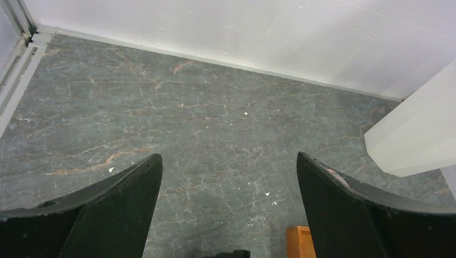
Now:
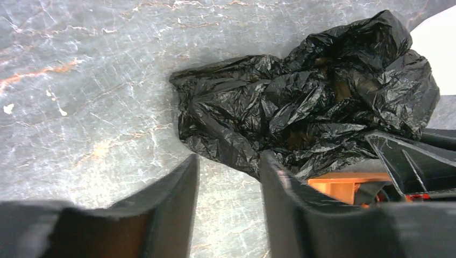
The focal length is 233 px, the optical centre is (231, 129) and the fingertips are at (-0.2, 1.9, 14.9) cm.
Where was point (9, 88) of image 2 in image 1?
[114, 159]
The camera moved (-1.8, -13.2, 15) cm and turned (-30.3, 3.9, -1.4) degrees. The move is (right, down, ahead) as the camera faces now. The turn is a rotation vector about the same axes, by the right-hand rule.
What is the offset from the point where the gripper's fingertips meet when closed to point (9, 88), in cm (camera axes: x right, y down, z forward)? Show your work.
In image 1: (114, 159)
Lens distortion: small
Without the rotation = (114, 159) rotated by (30.3, -3.9, 1.4) degrees = (83, 25)
Disparity in x = 83 − 9 = 74 px
Pixels from centre = 83 − 231 = -148 px
Depth = (focal length × move right − pixels from centre × move ahead) / disparity = (233 × (-1.8) − (-148) × 15) / 74 = (-419.4 − (-2220)) / 74 = 1800.6 / 74 = 24.3 cm
Right of the camera ≈ -23.5 cm
Down from the camera ≈ -4.4 cm
Offset = (right, down, depth) − fingertips = (-23.5, -4.4, 24.3) − (-0.2, 1.9, 14.9) = (-23.3, -6.3, 9.4) cm
If I closed now, would that point be between the fingertips? no
